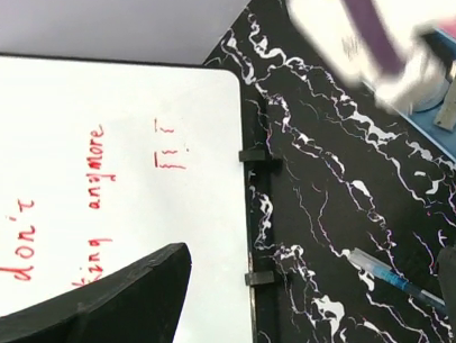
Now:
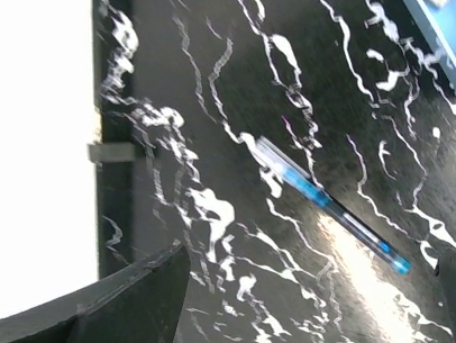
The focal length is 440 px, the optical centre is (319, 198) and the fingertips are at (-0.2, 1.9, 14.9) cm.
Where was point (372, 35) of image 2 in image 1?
[414, 161]
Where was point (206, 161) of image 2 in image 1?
[321, 275]
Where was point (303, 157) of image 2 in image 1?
[385, 256]
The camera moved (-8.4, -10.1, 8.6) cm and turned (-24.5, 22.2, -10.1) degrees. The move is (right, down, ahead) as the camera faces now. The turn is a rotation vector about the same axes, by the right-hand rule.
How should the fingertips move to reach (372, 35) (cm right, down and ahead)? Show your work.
In image 1: (414, 161)
Lens distortion: small
Without the rotation = (414, 161) rotated by (24.5, -22.2, 10.1) degrees = (265, -44)
Disparity in x = 265 - 372 = -107 px
Pixels from centre = 265 - 319 = -54 px
Depth = (focal length * move right - pixels from centre * move ahead) / disparity = (440 * (-8.4) - (-54) * 8.6) / (-107) = (-3696 - (-464.4)) / (-107) = -3231.6 / (-107) = 30.2 cm
Right of the camera = (x - centre x) * depth / focal length = (372 - 319) * 30.2 / 440 = 3.6 cm
Down from the camera = (y - centre y) * depth / focal length = (35 - 198) * 30.2 / 440 = -11.2 cm
From the fingertips = (right, down, depth) - fingertips = (3.6, -11.2, 30.2) - (-0.2, 1.9, 14.9) = (3.8, -13.1, 15.3) cm
Between the fingers? no
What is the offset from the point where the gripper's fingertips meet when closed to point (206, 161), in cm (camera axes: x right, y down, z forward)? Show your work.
In image 1: (321, 275)
Lens distortion: small
Without the rotation = (321, 275) rotated by (24.5, -22.2, 10.1) degrees = (141, 63)
Disparity in y = 63 - 161 = -98 px
Pixels from centre = 63 - 198 = -135 px
Depth = (focal length * move down - pixels from centre * move ahead) / disparity = (440 * (-10.1) - (-135) * 8.6) / (-98) = (-4444 - (-1161)) / (-98) = -3283 / (-98) = 33.5 cm
Right of the camera = (x - centre x) * depth / focal length = (206 - 319) * 33.5 / 440 = -8.6 cm
Down from the camera = (y - centre y) * depth / focal length = (161 - 198) * 33.5 / 440 = -2.8 cm
From the fingertips = (right, down, depth) - fingertips = (-8.6, -2.8, 33.5) - (-0.2, 1.9, 14.9) = (-8.4, -4.7, 18.6) cm
Between the fingers? no
